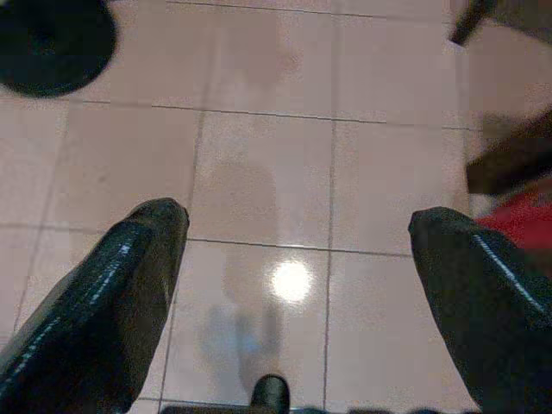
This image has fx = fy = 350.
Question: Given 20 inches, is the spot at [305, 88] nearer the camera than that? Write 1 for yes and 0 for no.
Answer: 0

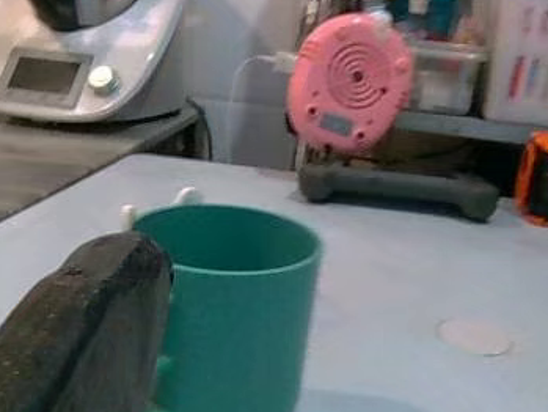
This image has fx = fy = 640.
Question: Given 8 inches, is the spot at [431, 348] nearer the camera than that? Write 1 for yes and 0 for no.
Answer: 0

